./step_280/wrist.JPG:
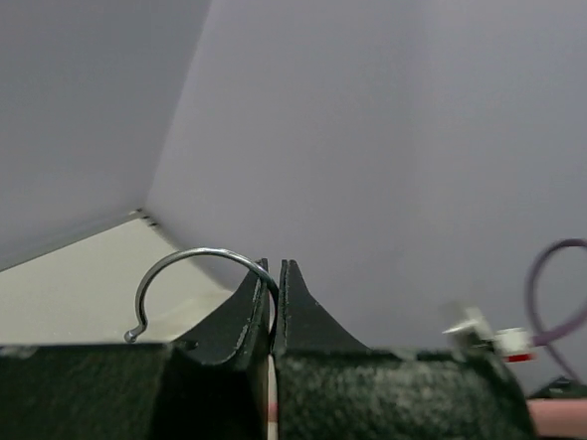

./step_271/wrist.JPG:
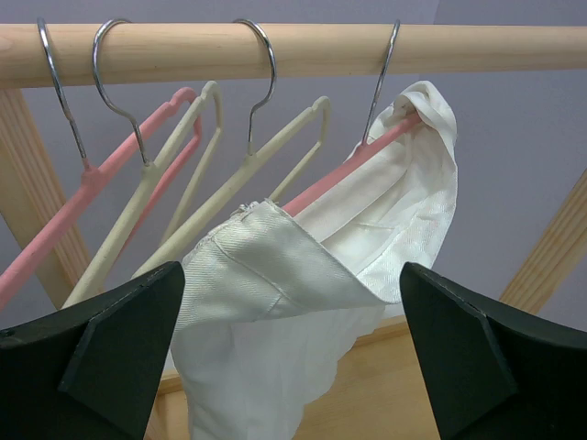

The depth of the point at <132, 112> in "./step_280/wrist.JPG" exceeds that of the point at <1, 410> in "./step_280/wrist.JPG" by 75.3 cm.
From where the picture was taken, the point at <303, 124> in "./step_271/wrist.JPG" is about 29.8 cm away.
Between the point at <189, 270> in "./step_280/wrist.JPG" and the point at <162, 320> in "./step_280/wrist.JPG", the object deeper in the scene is the point at <189, 270> in "./step_280/wrist.JPG".
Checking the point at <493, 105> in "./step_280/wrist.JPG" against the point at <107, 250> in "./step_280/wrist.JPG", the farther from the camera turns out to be the point at <107, 250> in "./step_280/wrist.JPG".
